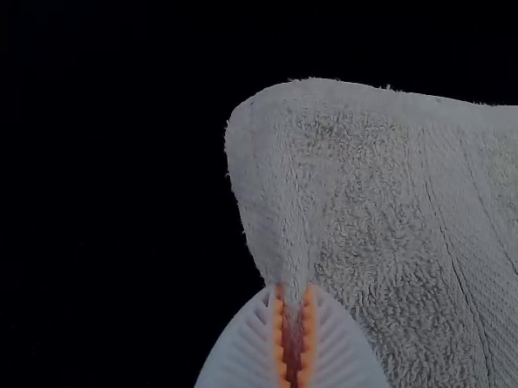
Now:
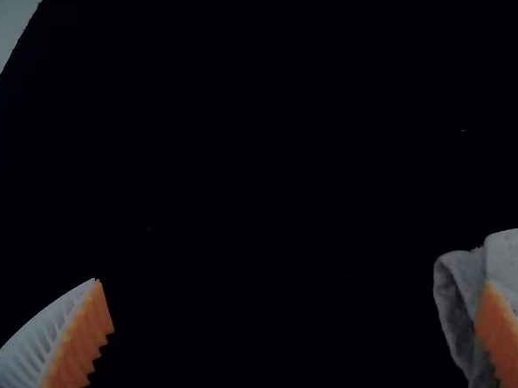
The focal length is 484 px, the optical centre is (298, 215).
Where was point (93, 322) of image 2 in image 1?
on the gripper
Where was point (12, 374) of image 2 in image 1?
on the gripper
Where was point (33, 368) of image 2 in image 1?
on the gripper
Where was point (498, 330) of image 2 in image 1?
on the gripper
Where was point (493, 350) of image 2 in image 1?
on the gripper
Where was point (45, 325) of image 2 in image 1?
on the gripper
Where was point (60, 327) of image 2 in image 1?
on the gripper
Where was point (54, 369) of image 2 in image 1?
on the gripper
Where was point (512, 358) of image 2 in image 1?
on the gripper
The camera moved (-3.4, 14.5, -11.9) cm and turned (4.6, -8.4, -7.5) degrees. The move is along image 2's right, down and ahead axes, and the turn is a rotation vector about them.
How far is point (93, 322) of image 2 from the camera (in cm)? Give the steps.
Match in image 1: it moves with the camera, so can't triangulate
Depth ≈ 10.7 cm
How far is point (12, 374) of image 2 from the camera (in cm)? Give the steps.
Match in image 1: it moves with the camera, so can't triangulate
Depth ≈ 7.7 cm
